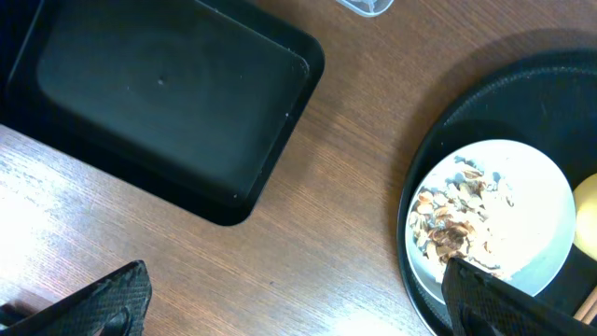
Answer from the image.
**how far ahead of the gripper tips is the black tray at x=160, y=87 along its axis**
23.4 cm

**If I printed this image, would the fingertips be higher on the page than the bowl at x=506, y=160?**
no

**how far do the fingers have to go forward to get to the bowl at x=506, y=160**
22.4 cm

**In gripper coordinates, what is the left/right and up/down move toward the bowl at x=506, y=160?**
22.3 cm to the right and 6.1 cm down

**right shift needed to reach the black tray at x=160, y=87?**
no

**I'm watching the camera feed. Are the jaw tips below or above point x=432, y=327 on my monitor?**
above

